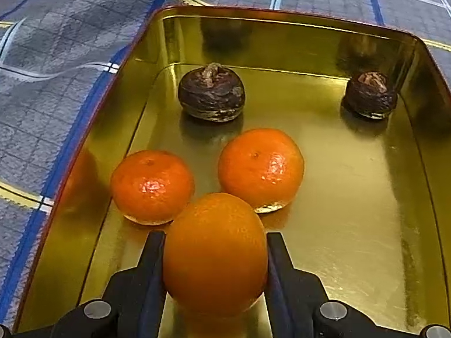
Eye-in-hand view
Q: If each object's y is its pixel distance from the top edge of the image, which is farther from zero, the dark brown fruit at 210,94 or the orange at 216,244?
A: the orange
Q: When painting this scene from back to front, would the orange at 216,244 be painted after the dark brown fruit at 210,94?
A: yes
